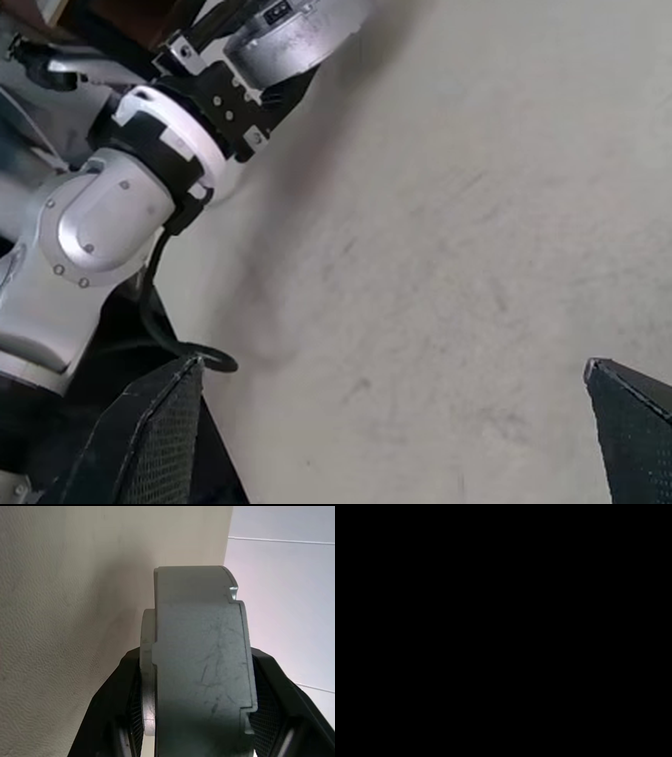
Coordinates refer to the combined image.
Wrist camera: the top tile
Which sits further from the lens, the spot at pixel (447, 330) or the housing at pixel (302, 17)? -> housing at pixel (302, 17)
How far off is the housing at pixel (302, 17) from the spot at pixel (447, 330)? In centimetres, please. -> 17.3
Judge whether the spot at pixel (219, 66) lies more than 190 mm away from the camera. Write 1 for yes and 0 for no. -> 1
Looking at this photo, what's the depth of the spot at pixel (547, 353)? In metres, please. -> 0.202
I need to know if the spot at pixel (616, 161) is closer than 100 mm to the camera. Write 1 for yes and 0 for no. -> 0
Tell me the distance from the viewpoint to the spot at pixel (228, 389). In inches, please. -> 13.0
